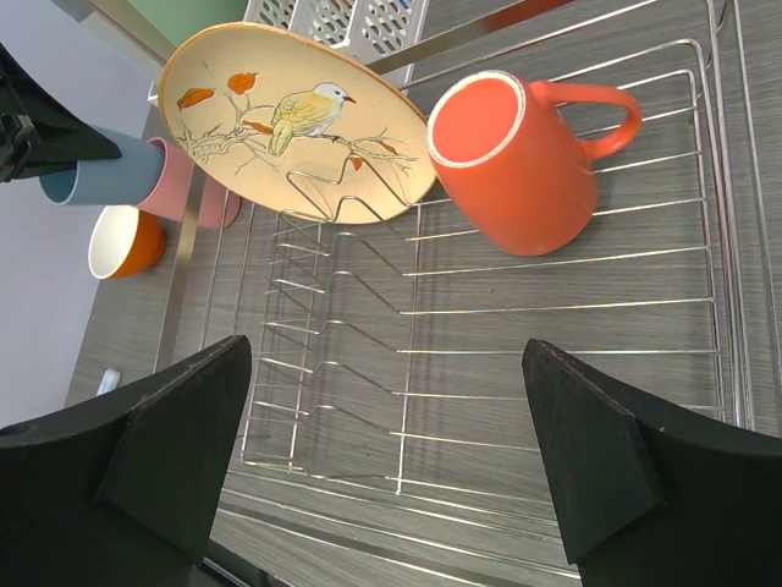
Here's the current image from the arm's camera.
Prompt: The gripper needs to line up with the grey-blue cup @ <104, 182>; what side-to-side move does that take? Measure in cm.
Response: 26.1 centimeters left, more or less.

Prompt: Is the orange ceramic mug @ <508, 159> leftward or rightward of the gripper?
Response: Looks like right.

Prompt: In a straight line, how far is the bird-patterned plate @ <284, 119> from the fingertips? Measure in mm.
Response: Distance is 253 millimeters.

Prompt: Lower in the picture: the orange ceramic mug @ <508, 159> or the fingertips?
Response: The fingertips are lower in the picture.

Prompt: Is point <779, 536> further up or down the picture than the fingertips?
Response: Point <779, 536> is further down in the picture.

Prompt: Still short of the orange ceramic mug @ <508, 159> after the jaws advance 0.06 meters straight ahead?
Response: yes

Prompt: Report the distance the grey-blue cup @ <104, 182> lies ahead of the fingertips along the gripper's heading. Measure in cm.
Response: Approximately 27.0 centimeters.

